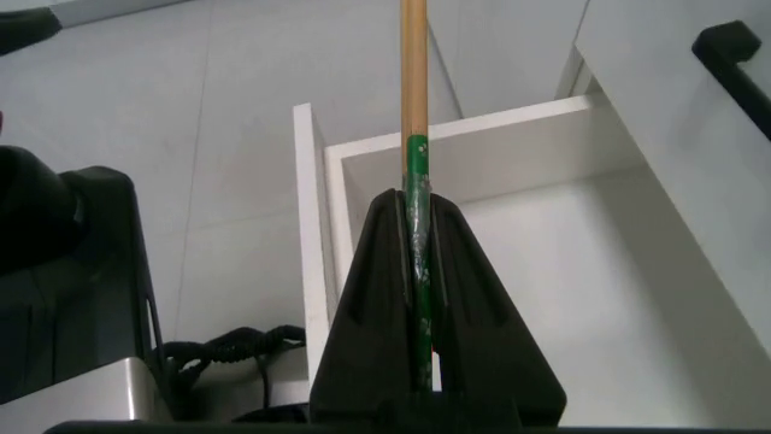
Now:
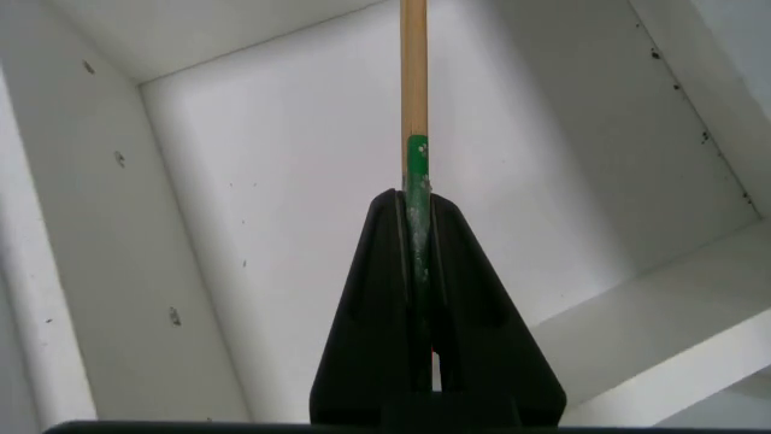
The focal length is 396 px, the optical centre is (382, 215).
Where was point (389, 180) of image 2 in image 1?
hidden
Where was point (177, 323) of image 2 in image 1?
hidden
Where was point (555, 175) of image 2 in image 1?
[648, 335]
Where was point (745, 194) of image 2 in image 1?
out of view
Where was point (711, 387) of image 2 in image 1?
out of view
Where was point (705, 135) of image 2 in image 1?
out of view
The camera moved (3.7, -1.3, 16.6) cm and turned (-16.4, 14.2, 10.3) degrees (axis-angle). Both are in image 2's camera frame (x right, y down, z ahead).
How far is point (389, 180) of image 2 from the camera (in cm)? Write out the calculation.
Same point in image 1: hidden, so can't triangulate
Depth by eye ≈ 30.6 cm
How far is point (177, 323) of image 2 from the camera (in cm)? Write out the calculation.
Same point in image 1: hidden, so can't triangulate
Depth by eye ≈ 22.3 cm
